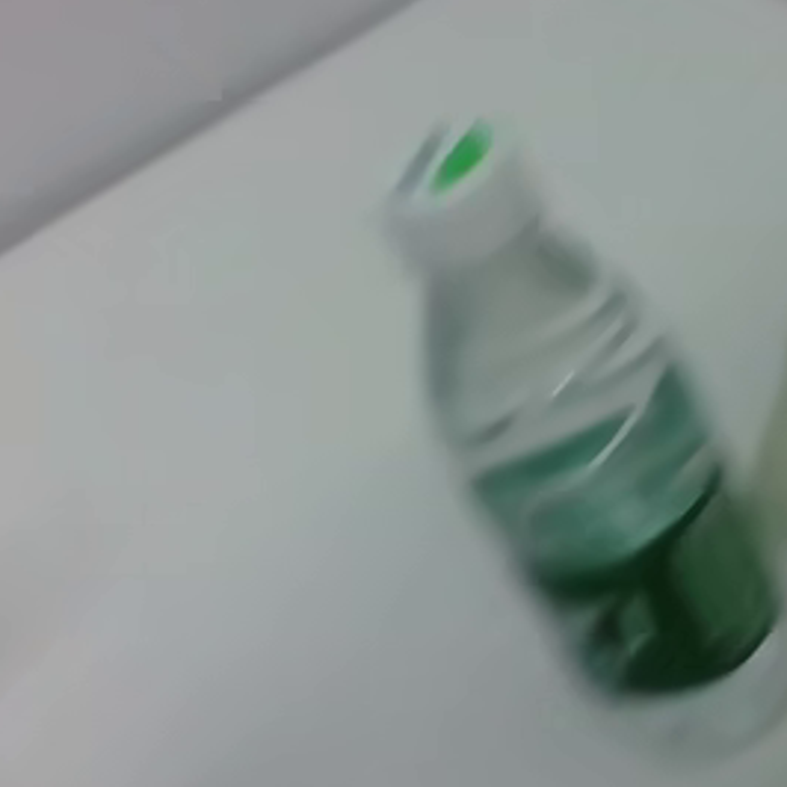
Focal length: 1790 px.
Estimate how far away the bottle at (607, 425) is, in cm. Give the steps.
Actual size ≈ 5.7 cm
Opposite edges: (468, 499), (693, 380)
Size in pixels = √((693 - 468)² + (499 - 380)²) = 255 px
Distance = focal length × actual size / size in pixels = 1790 × 5.7 / 255 = 40.0 cm
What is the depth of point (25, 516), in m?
0.630
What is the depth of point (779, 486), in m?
0.440
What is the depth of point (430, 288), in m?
0.374
